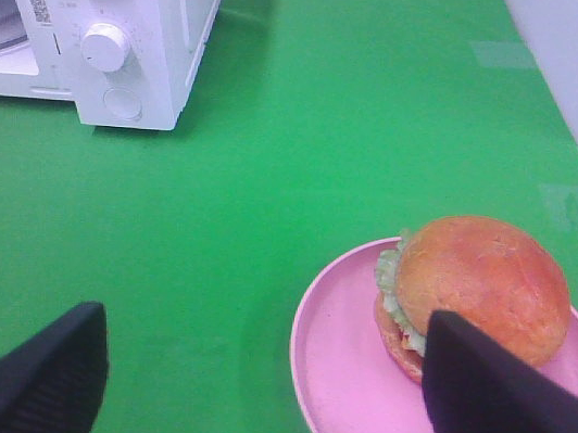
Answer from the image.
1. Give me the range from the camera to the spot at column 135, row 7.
about 42.6cm
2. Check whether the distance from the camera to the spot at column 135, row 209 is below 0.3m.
no
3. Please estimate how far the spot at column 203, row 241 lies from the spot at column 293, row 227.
about 7.9cm
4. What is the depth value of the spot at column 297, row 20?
about 69.3cm
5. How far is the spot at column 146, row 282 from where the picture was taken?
about 42.8cm
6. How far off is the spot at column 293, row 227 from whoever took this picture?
about 47.3cm
